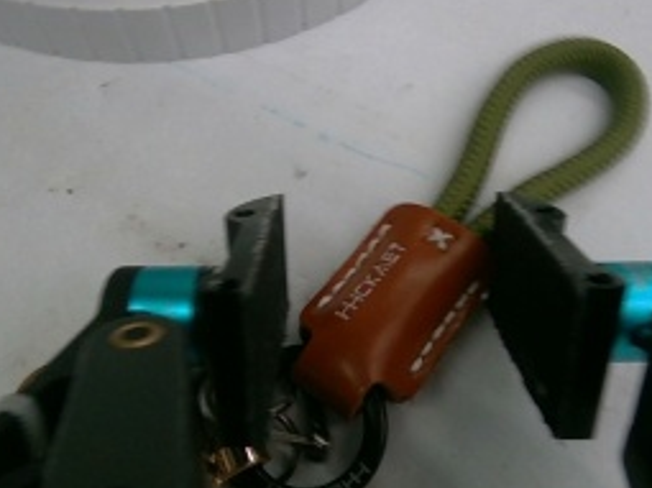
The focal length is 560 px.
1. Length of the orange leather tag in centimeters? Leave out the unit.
4.0
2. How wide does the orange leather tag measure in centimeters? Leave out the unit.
2.3
